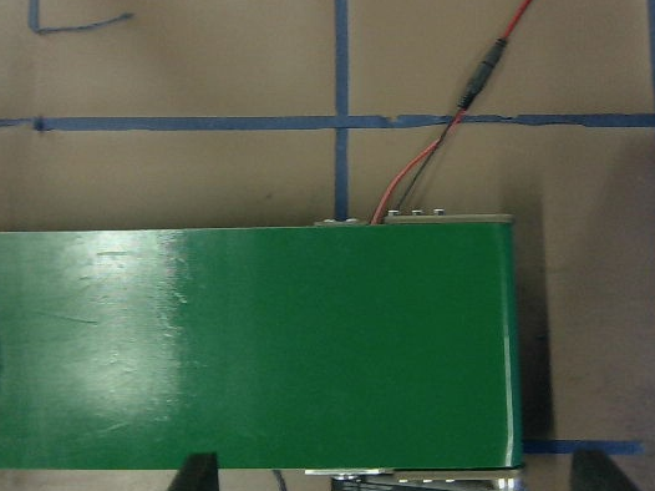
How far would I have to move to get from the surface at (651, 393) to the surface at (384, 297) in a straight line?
8.5 inches.
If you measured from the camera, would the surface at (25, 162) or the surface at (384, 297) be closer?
The surface at (384, 297).
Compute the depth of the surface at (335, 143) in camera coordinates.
17.3 inches.
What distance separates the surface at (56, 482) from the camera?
17.3 inches.
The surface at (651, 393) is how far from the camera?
16.0 inches.
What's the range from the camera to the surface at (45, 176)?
18.0 inches.
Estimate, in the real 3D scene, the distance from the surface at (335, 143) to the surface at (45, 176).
8.9 inches.
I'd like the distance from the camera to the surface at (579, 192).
16.6 inches.
